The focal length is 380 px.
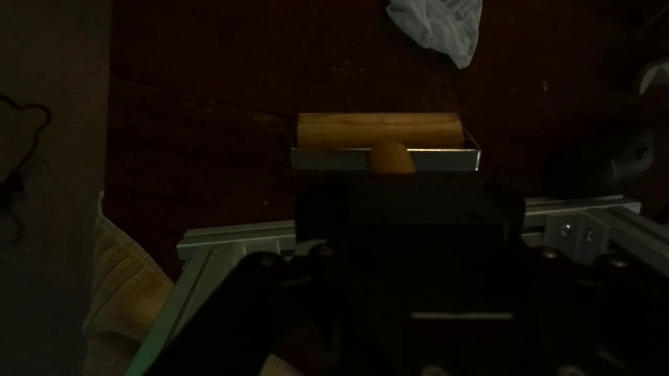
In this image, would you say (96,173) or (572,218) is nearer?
(572,218)

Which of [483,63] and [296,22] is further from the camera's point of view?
[483,63]

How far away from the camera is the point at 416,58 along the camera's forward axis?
0.37 m

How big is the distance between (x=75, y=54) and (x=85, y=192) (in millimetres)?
405

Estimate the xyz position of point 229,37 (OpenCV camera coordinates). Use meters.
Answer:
(-0.099, -0.139, 0.352)

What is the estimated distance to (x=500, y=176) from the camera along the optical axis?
420 mm

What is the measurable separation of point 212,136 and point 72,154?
3.268ft

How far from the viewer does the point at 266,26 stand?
351 millimetres

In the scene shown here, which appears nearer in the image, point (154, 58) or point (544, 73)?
point (154, 58)

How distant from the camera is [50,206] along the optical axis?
1.18 m

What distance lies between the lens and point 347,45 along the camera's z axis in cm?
36.1

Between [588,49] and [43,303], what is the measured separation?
1.63 metres

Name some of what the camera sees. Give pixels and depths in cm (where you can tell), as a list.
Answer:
- counter (198,156): 38.8 cm
- roller (379,129)

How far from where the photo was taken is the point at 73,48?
1.03m

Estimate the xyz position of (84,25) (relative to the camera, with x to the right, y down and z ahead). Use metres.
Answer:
(-0.670, -0.435, 1.016)

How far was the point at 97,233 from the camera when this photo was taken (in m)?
0.41

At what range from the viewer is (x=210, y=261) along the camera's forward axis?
1.136ft
